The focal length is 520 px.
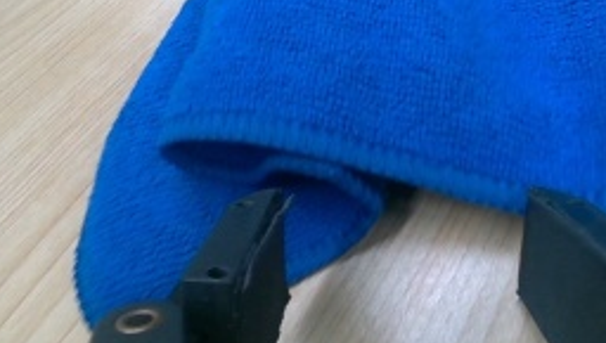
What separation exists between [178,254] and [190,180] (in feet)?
0.06

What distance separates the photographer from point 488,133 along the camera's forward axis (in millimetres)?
113

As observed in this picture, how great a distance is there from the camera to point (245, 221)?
8.6 cm

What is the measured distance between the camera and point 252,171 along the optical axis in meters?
0.11

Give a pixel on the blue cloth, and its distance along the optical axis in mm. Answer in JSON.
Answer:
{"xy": [488, 57], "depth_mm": 126}

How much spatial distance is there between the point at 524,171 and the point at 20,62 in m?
0.19

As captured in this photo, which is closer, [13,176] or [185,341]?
[185,341]

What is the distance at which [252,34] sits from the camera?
12.3cm

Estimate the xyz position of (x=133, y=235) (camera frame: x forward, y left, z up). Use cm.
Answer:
(10.9, 3.5, -1.3)

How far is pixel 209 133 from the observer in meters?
0.10

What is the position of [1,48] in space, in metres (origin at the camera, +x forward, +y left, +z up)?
(0.214, 0.117, 0.047)

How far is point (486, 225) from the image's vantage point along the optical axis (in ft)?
0.38

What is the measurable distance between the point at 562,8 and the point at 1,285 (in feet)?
0.56

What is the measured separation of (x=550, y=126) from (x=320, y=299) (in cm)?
6.4

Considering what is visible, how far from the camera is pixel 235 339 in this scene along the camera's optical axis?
7.1cm

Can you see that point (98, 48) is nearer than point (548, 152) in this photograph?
No

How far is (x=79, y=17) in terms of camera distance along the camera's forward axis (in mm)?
207

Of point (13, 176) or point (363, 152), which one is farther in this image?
point (13, 176)
